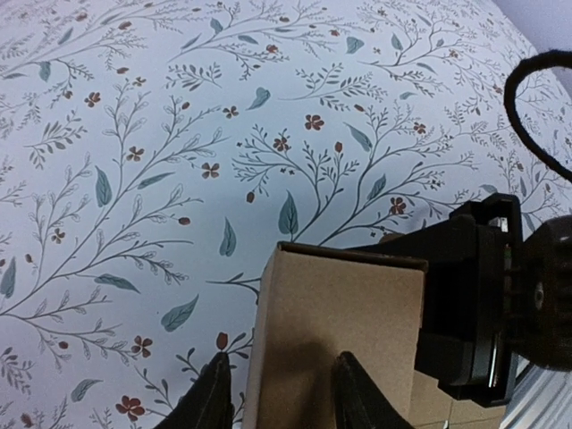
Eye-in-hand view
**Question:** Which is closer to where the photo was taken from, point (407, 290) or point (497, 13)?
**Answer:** Point (407, 290)

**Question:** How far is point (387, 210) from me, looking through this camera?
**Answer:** 0.228 metres

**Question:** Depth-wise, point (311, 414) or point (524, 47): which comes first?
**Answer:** Point (311, 414)

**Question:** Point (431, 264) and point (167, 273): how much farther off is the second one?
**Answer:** 0.071 metres

